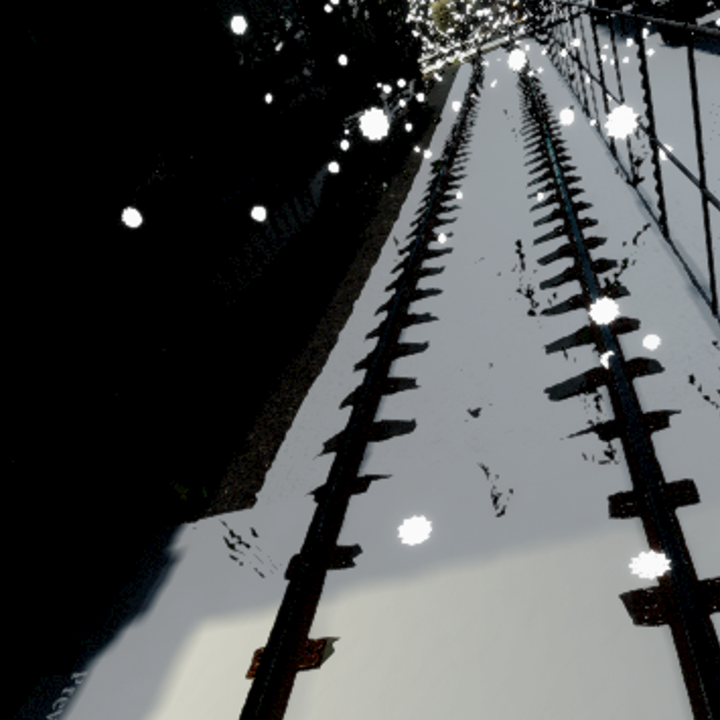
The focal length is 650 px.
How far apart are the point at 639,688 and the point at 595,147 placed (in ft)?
35.2

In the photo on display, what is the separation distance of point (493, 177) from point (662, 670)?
10.9m

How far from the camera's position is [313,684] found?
3177 mm

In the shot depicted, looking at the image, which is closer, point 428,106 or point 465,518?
point 465,518

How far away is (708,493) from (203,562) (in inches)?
132

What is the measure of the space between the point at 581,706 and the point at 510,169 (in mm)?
11234

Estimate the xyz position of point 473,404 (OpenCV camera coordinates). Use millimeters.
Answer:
(944, 383, 5258)

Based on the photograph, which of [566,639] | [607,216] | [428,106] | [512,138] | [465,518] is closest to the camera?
[566,639]

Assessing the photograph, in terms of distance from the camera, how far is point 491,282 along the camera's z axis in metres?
7.60

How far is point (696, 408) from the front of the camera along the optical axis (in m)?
4.04

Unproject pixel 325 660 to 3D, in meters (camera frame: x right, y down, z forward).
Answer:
(-0.18, 1.61, 3.30)

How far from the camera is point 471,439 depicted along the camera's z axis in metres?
4.76

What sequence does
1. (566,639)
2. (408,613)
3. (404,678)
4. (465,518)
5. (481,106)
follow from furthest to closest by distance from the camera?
(481,106) > (465,518) > (408,613) > (404,678) > (566,639)

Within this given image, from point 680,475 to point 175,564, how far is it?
3.51 metres

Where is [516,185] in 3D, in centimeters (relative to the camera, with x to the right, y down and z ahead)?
(265, -282, 1118)

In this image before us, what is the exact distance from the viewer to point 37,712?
3837 mm

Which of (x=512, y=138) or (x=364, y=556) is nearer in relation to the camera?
(x=364, y=556)

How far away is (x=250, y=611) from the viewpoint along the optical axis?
3908 mm

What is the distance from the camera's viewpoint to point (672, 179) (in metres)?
8.74

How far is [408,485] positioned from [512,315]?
2.76 meters

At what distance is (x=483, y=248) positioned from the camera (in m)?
8.80

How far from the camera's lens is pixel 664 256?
642 centimetres
